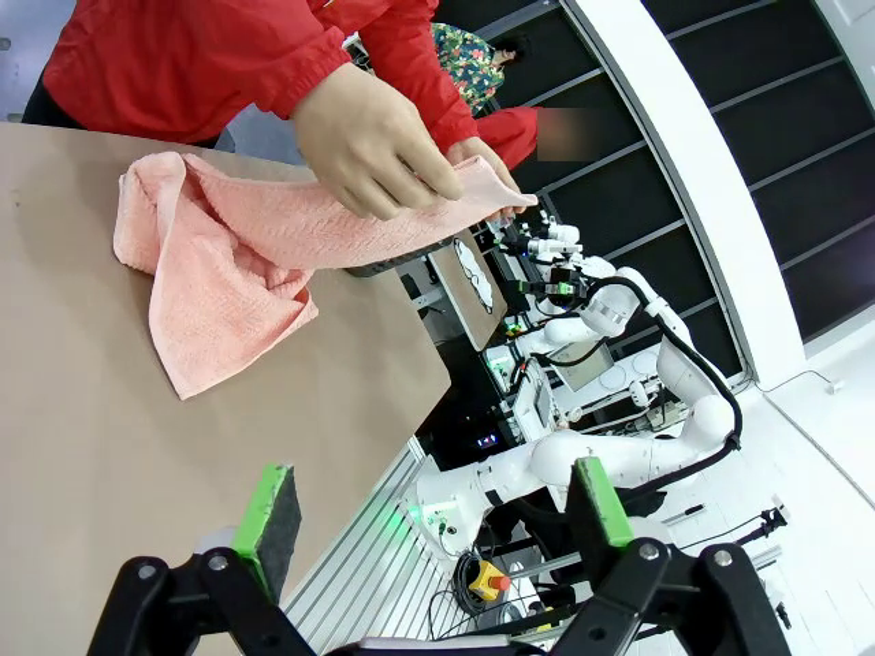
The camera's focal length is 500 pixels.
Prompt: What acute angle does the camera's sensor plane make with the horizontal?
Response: approximately 73°

